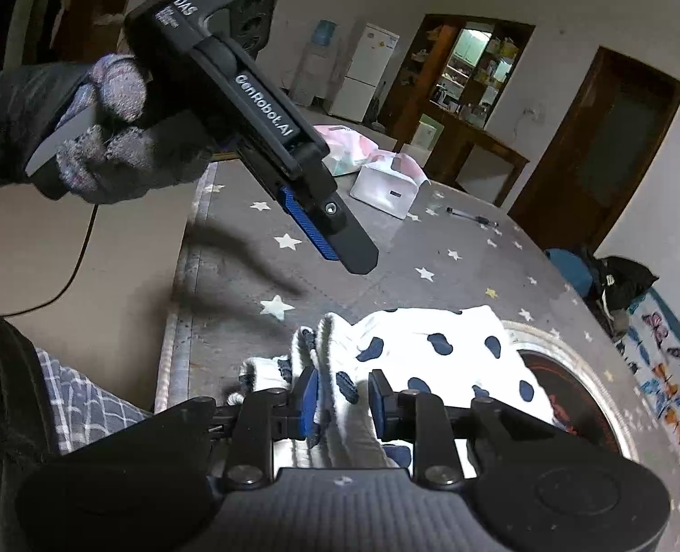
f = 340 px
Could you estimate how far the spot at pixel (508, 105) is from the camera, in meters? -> 2.596 m
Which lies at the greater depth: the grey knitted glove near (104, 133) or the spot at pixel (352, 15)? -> the spot at pixel (352, 15)
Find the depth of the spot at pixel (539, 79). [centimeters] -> 223.4 cm
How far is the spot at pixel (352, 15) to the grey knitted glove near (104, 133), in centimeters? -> 498.2 cm
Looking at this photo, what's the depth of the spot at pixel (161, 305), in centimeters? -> 106.9 cm
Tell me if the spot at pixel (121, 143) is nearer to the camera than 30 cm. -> yes
